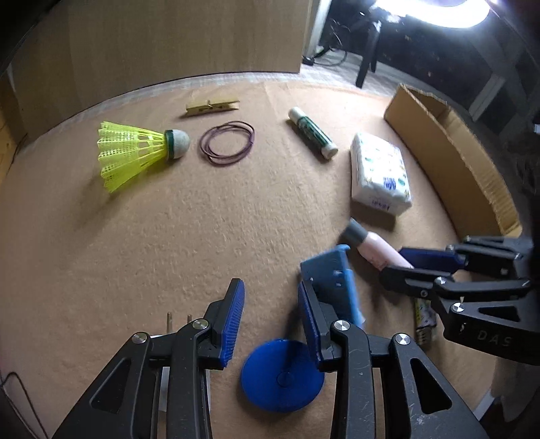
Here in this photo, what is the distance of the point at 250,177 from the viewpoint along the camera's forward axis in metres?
0.165

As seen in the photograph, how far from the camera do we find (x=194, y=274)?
129 mm

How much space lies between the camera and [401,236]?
161 mm

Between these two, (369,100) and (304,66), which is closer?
(369,100)

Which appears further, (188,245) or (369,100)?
(369,100)

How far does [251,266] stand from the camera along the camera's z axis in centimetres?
13.6

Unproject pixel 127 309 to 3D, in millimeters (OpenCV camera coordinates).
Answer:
(-99, 55, 110)

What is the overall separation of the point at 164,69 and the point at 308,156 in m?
0.264

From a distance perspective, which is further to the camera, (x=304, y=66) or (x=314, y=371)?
(x=304, y=66)

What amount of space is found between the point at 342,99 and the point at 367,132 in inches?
3.01

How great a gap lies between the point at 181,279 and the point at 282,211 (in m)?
0.088

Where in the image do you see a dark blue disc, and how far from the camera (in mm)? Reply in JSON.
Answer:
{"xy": [282, 375], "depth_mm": 97}

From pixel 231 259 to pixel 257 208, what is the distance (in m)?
0.044

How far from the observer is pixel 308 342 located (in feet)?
0.277

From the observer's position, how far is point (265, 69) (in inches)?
10.19

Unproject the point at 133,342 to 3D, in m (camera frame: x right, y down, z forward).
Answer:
(-0.055, 0.045, 0.060)

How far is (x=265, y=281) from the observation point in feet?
0.437

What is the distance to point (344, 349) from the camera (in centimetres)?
6.6
